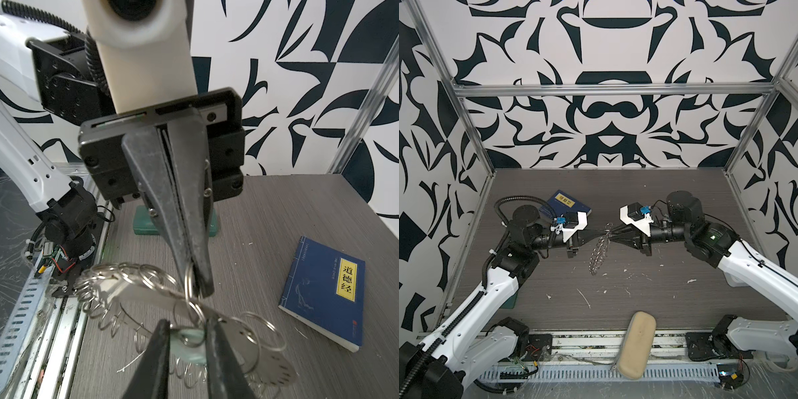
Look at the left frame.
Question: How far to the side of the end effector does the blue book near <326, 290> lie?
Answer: 10.6 inches right

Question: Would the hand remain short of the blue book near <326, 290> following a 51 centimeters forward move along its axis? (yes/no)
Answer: No

